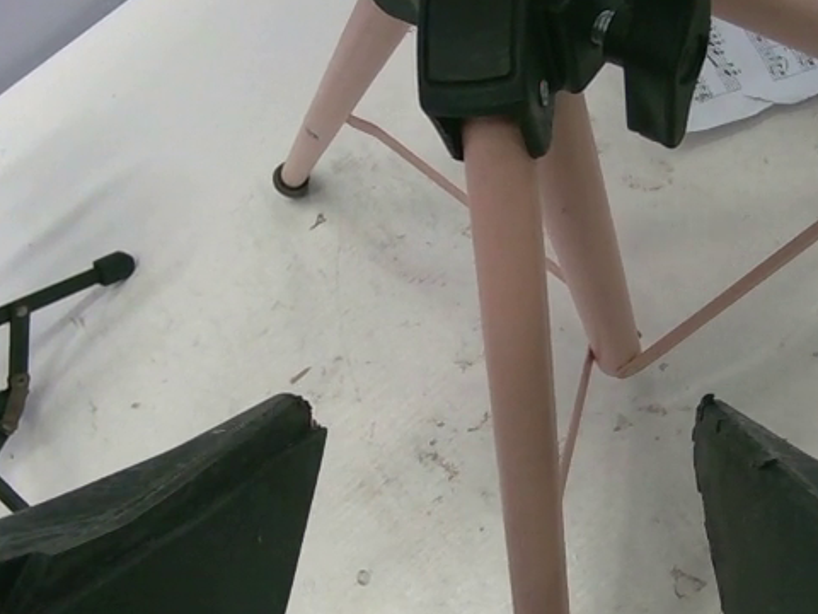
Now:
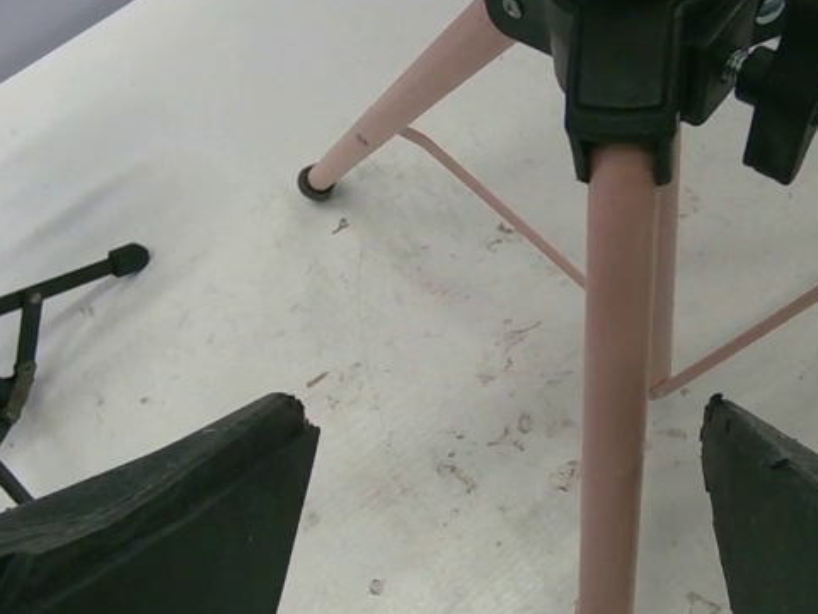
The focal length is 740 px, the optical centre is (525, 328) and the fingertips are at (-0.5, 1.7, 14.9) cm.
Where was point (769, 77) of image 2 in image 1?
[632, 36]
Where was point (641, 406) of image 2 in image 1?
[551, 379]
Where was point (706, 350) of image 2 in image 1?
[678, 321]
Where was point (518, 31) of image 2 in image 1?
[398, 10]
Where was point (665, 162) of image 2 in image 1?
[534, 133]
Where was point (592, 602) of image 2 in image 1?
[522, 584]
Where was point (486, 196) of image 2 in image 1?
[440, 181]
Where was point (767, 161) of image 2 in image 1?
[649, 124]
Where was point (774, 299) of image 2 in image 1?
[751, 266]
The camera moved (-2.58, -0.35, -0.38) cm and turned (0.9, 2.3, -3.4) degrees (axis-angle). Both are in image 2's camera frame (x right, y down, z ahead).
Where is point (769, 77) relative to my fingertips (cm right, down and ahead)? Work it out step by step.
Same point in image 1: (632, 36)
Lens distortion: small
Corrected for the turn = (632, 36) rotated by (-0.9, -2.3, 3.4) degrees = (618, 57)
Parallax in x = 618 - 769 = -151 px
Pixels from centre = 618 - 525 = 93 px
Depth = (focal length * move right - pixels from centre * move ahead) / parallax = (740 * (-2.58) - 93 * (-0.38)) / (-151) = (-1909.2 - (-35.34)) / (-151) = -1873.86 / (-151) = 12.4 cm
Right of the camera = (x - centre x) * depth / focal length = (769 - 525) * 12.4 / 740 = 4.1 cm
Down from the camera = (y - centre y) * depth / focal length = (77 - 328) * 12.4 / 740 = -4.2 cm
From the fingertips = (right, down, depth) - fingertips = (4.1, -4.2, 12.4) - (-0.5, 1.7, 14.9) = (4.6, -5.9, -2.5) cm
Between the fingers? no
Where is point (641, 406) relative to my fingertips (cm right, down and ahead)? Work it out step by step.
Same point in image 1: (551, 379)
Lens distortion: small
Corrected for the turn = (551, 379) rotated by (-0.9, -2.3, 3.4) degrees = (518, 391)
Parallax in x = 518 - 641 = -123 px
Pixels from centre = 518 - 525 = -7 px
Depth = (focal length * move right - pixels from centre * move ahead) / parallax = (740 * (-2.58) - (-7) * (-0.38)) / (-123) = (-1909.2 - 2.66) / (-123) = -1911.86 / (-123) = 15.5 cm
Right of the camera = (x - centre x) * depth / focal length = (641 - 525) * 15.5 / 740 = 2.4 cm
Down from the camera = (y - centre y) * depth / focal length = (406 - 328) * 15.5 / 740 = 1.6 cm
From the fingertips = (right, down, depth) - fingertips = (2.4, 1.6, 15.5) - (-0.5, 1.7, 14.9) = (2.9, -0.1, 0.6) cm
Between the fingers? maybe
